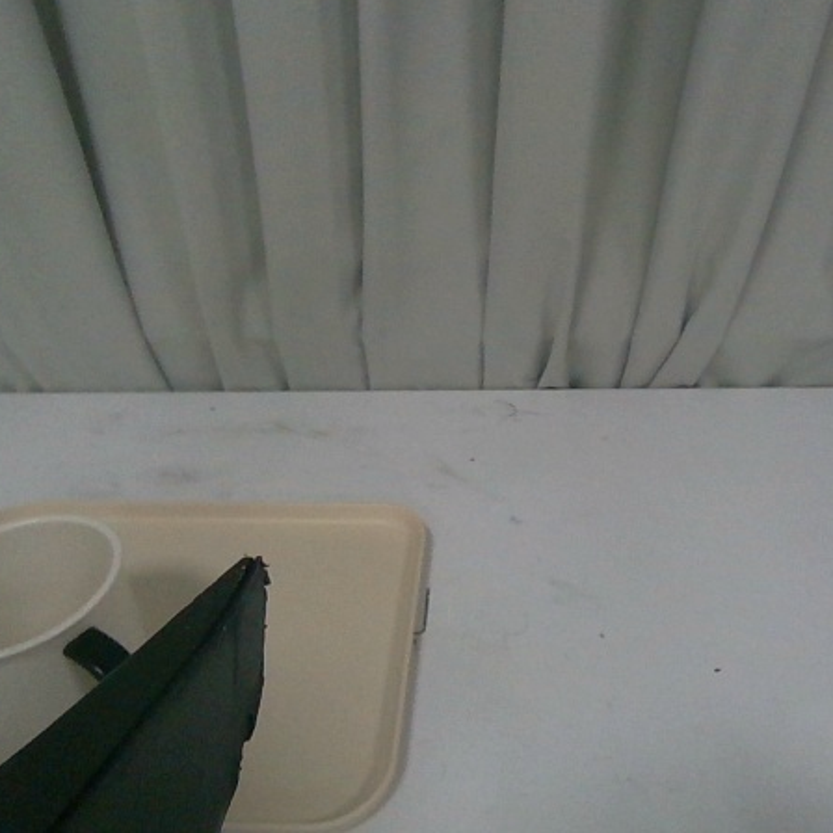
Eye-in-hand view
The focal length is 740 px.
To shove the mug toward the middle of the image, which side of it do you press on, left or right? Left
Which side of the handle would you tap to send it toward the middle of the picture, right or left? Left
